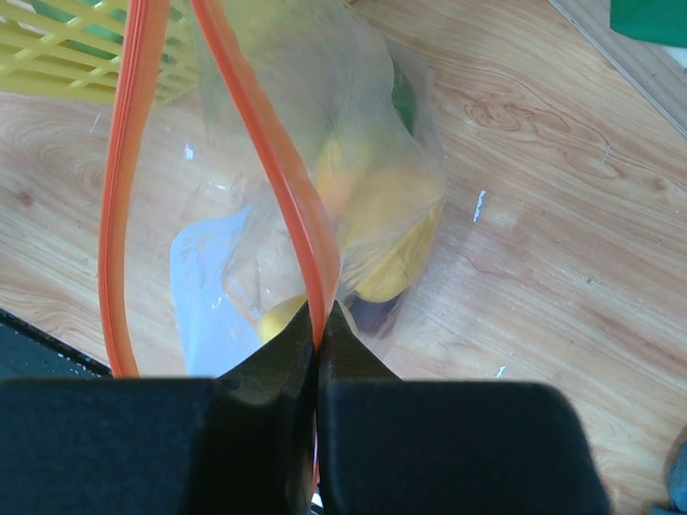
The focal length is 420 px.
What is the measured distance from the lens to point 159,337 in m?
0.395

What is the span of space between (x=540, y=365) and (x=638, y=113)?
21.3 cm

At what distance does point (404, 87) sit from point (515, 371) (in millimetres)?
255

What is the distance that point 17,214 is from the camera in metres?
0.398

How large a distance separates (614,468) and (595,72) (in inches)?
12.92

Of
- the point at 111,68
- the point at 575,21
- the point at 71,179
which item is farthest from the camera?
the point at 71,179

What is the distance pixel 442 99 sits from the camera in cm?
33.3

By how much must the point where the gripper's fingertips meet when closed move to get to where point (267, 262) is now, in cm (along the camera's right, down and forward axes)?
(-5.7, -1.3, 21.6)

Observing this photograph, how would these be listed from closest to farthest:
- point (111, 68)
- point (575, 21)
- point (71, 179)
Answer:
point (111, 68), point (575, 21), point (71, 179)

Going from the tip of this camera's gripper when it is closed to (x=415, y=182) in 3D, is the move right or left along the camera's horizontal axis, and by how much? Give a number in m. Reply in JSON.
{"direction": "right", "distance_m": 0.062}

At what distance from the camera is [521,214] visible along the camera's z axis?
1.107ft

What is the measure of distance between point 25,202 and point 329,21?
0.329 meters

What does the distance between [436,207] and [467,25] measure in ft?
0.475

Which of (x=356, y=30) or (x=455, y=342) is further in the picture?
(x=455, y=342)

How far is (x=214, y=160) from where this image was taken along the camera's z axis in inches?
14.37

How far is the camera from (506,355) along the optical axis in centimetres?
35.4

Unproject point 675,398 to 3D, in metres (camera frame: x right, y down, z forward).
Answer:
(0.276, 0.119, 0.341)

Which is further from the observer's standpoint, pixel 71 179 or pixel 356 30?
pixel 71 179

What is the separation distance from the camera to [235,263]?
37.1cm

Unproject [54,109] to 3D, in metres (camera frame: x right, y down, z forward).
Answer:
(-0.262, -0.133, 0.378)

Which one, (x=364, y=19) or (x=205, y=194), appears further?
(x=205, y=194)

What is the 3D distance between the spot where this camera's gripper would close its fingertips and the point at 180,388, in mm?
116

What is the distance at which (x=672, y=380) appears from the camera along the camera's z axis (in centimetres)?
33.9

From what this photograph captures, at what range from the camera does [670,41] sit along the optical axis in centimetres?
25.7

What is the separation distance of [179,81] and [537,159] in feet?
0.956

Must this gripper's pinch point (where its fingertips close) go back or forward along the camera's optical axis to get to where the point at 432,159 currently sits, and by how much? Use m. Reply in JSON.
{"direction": "forward", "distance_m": 0.182}

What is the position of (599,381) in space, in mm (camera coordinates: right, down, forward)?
(218, 106, 347)
